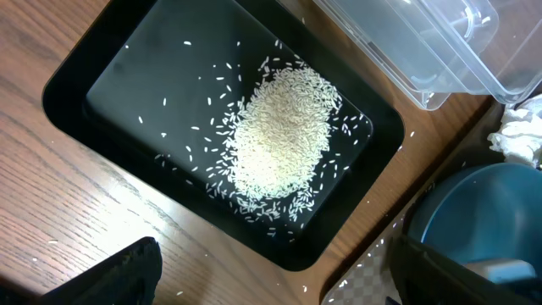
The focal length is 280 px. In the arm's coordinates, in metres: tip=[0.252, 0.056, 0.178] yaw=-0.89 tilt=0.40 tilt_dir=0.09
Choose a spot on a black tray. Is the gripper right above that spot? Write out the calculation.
Black tray: pixel (113, 80)
Where the gripper would land: (229, 164)
Offset right in the picture ≈ -0.101 m
Offset up in the picture ≈ 0.079 m
Picture right, in the arm's axes = (cos(yaw), sin(yaw)) = (cos(-0.89), sin(-0.89)) = (0.629, -0.777)
Picture up, in the arm's axes = (-sin(yaw), cos(yaw)) = (0.777, 0.629)
Move = offset right × picture right + offset up × picture up = -0.101 × (0.629, -0.777) + 0.079 × (0.777, 0.629) = (-0.002, 0.128) m
Goal = tip + move = (0.252, 0.056) + (-0.002, 0.128) = (0.250, 0.184) m
Length of the move = √((-0.002)² + 0.128²) = 0.128 m
Lined up (within 0.02 m)? 0.128 ≥ 0.02, so no
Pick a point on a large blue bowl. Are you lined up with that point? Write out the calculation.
Large blue bowl: pixel (477, 220)
Where the gripper would land: (229, 164)
Offset right in the picture ≈ 0.310 m
Offset up in the picture ≈ -0.080 m
Picture right, in the arm's axes = (cos(yaw), sin(yaw)) = (cos(-0.89), sin(-0.89)) = (0.629, -0.777)
Picture up, in the arm's axes = (-sin(yaw), cos(yaw)) = (0.777, 0.629)
Move = offset right × picture right + offset up × picture up = 0.310 × (0.629, -0.777) + (-0.080) × (0.777, 0.629) = (0.133, -0.291) m
Goal = tip + move = (0.252, 0.056) + (0.133, -0.291) = (0.385, -0.235) m
Length of the move = √(0.133² + (-0.291)²) = 0.320 m
Lined up (within 0.02 m)? 0.320 ≥ 0.02, so no
